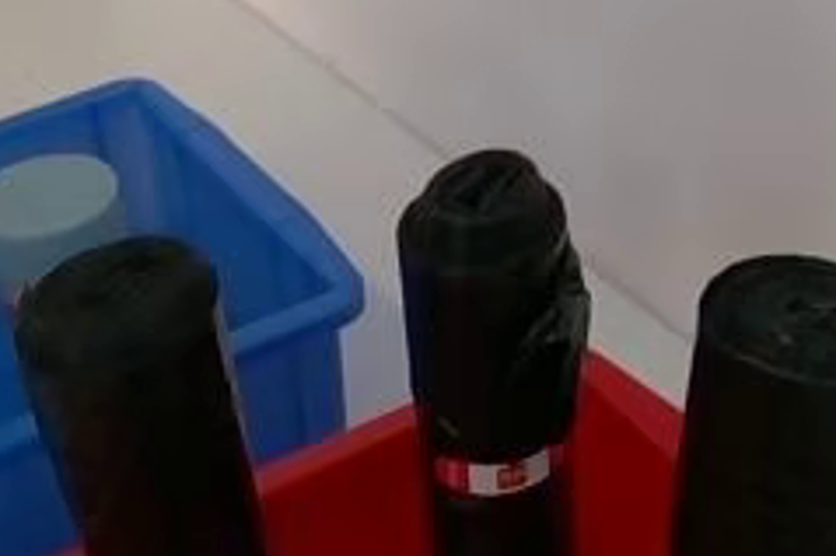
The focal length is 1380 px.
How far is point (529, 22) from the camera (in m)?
0.52
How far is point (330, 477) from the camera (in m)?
0.37
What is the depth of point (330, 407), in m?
0.45
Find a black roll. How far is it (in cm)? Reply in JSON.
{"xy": [124, 361], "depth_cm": 27.0}
